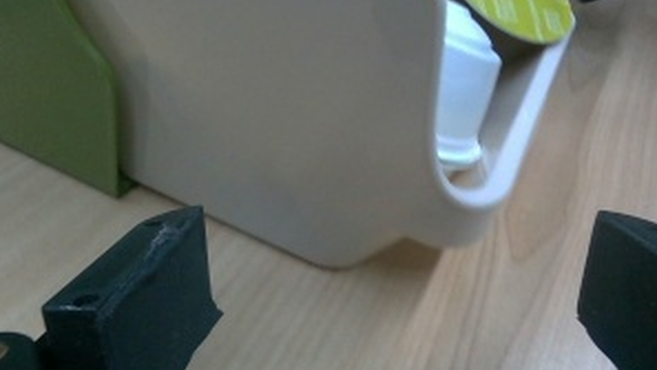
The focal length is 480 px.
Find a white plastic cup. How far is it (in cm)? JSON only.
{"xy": [470, 67], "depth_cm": 12.3}
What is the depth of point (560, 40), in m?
0.173
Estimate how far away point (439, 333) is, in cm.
15.9
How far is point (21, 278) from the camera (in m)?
0.170
